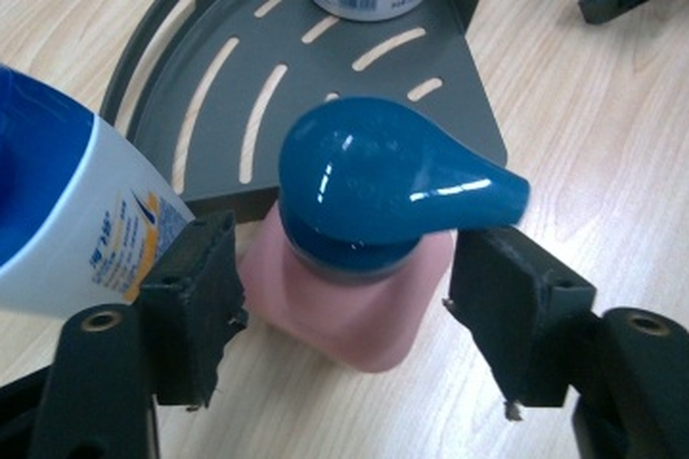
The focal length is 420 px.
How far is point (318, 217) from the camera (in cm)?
8.9
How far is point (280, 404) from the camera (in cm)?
20.5
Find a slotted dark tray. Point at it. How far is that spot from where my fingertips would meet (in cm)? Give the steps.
Where the fingertips would meet: at (343, 257), depth ≈ 11.4 cm
Slotted dark tray: at (238, 37), depth ≈ 27.6 cm
Forward = object depth − fingertip depth = 27.6 − 11.4 = 16.2 cm
Right of the fingertips ≈ -5.6 cm
Down from the fingertips ≈ -13.6 cm
Straight-line distance = √(forward² + right² + down²) = √(16.2² + (-5.6)² + (-13.6)²) = 21.9 cm
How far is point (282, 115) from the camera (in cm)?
25.6
